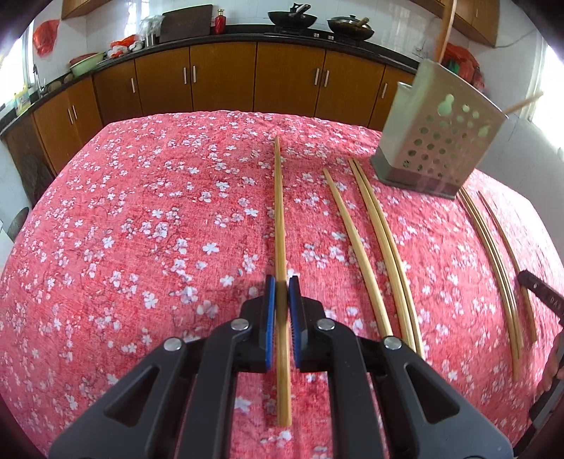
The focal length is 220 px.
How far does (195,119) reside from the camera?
26.7 centimetres

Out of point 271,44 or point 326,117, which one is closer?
point 271,44

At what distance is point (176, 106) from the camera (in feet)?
3.512

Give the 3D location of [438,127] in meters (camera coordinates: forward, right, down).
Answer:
(0.150, 0.151, -0.099)

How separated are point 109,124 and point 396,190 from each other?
478 mm

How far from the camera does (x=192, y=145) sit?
22.2 centimetres

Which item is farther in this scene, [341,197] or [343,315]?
[341,197]

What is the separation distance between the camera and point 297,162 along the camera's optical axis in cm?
21.7

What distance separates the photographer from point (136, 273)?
0.399 ft

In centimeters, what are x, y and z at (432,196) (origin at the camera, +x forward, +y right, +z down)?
(21.6, 18.4, -4.1)

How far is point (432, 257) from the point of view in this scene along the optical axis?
0.157 metres

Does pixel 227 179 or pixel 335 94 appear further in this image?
pixel 335 94

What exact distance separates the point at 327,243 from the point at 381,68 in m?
1.360

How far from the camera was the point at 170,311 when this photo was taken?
0.111 m

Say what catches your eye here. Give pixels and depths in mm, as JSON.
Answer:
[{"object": "red floral tablecloth", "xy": [148, 212], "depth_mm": 155}, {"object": "long pale bamboo chopstick", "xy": [280, 219], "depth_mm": 160}]

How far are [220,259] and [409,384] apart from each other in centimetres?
12.5

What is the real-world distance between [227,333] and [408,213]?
194 mm

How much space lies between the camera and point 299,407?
8.5 centimetres
